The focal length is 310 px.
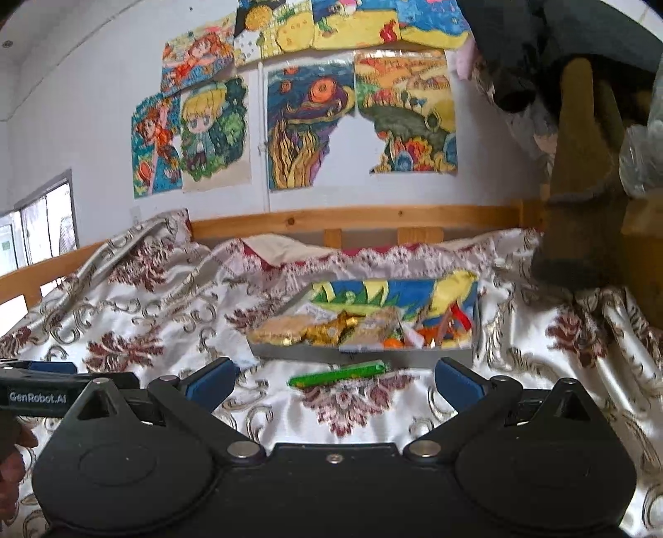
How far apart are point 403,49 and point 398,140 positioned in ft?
0.942

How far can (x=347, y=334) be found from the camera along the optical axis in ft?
1.580

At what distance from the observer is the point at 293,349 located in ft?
1.515

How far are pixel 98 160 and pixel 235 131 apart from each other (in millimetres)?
701

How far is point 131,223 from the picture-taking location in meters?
0.982

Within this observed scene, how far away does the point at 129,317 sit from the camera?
53.6 cm

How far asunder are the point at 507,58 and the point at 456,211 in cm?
42.9

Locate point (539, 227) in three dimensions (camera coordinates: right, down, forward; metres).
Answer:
(0.513, -0.147, 0.649)

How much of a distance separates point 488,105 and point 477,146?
131mm

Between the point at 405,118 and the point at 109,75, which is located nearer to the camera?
the point at 405,118

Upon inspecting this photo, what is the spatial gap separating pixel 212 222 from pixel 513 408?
90.6cm

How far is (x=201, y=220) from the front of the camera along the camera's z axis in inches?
33.67

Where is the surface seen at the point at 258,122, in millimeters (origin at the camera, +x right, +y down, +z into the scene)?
(-226, -479, 802)

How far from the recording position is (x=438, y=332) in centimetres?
40.2

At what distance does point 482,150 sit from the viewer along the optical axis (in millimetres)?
714

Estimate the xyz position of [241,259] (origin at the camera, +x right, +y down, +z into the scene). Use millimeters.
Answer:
(-227, -63, 724)

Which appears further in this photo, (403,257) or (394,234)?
(394,234)

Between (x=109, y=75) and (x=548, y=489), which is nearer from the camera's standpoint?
(x=548, y=489)

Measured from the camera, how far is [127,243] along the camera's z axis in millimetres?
624

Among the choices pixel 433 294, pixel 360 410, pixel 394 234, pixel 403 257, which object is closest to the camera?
pixel 360 410

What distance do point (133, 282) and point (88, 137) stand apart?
949 mm

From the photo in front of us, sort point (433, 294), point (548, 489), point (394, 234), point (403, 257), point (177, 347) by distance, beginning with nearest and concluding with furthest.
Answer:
point (548, 489), point (177, 347), point (433, 294), point (403, 257), point (394, 234)

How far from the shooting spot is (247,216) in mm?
827
